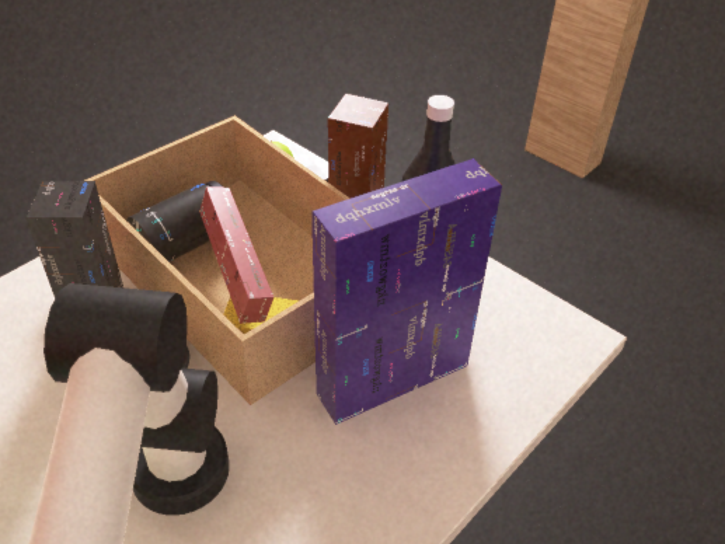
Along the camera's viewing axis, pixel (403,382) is 93.1 cm out.
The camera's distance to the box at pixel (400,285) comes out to 80.3 cm.
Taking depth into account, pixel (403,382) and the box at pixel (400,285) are 17.6 cm apart.
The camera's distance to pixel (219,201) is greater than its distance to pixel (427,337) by 14.4 cm.
